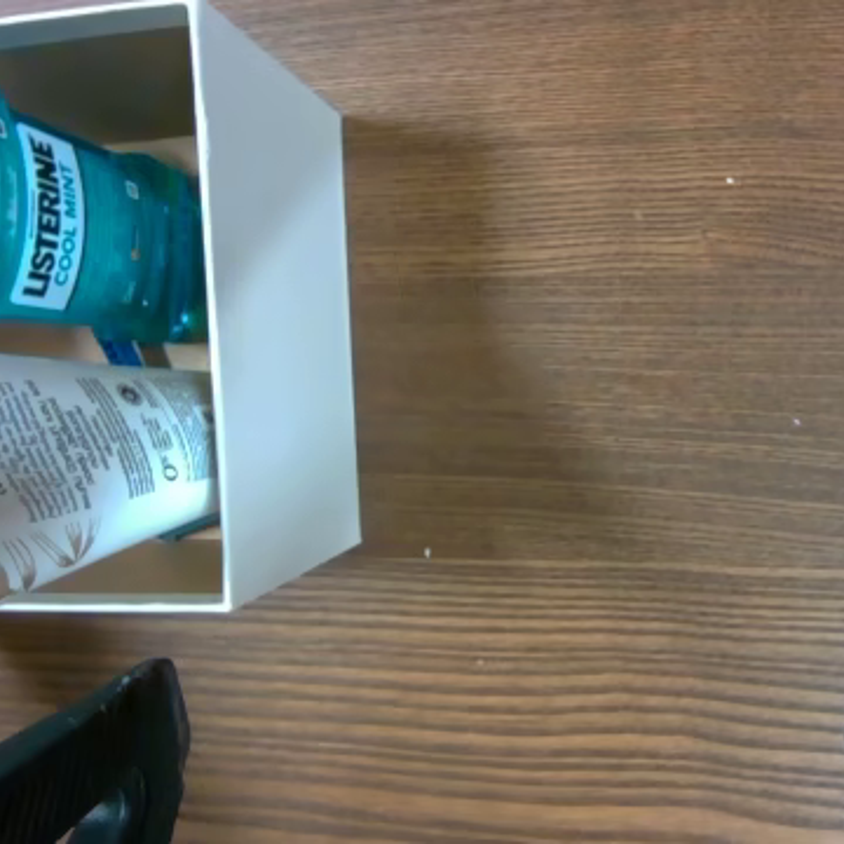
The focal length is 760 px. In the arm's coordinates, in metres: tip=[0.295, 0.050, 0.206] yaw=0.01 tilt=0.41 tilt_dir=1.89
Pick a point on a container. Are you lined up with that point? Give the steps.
Container: at (275, 331)
Where the gripper would land: (610, 487)
Gap right in the picture ≈ -0.111 m
Gap up in the picture ≈ 0.059 m
Picture right, in the arm's axes = (cos(yaw), sin(yaw)) = (cos(0.01), sin(0.01)) = (1.000, 0.010)
Picture up, in the arm's axes = (-sin(yaw), cos(yaw)) = (-0.010, 1.000)
Move = gap right * picture right + gap up * picture up = -0.111 * (1.000, 0.010) + 0.059 * (-0.010, 1.000) = (-0.112, 0.058) m
Target = tip + move = (0.295, 0.050) + (-0.112, 0.058) = (0.183, 0.108) m
Length of the move = sqrt((-0.112)^2 + 0.058^2) = 0.126 m
Lined up (within 0.02 m)? 0.126 >= 0.02, so no
